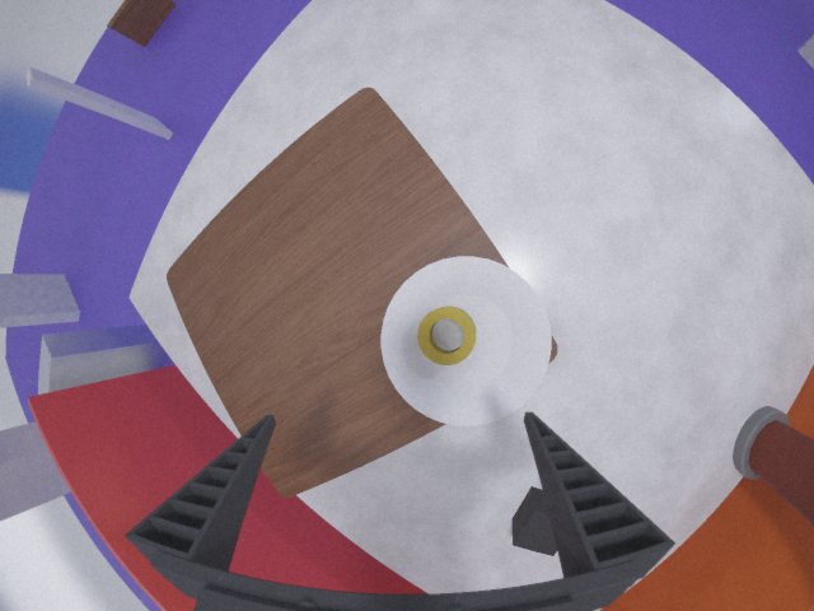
vertical gripper-frame offset to point x=561, y=135?
up 13.4 cm
Please estimate the fingertips' distance from the plate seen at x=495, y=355.
about 20.9 cm
Left or right: where is the cube relative to the jaws?
right
The cube: how far above or below the gripper axis, as the wrist camera sees it?
down 20.8 cm
Is the roll of tape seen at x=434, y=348 leftwards compared to the claw? Yes or no?
no
Project the fingertip-to-roll of tape vector onto the approach axis: how long is it?
about 17.4 cm
Starting from the current fingertip position, how should the arm move in the gripper frame to reach point x=667, y=107?
right 28.9 cm / up 19.0 cm / forward 23.7 cm
Up or down in my own frame, to aim at point x=637, y=129?
up
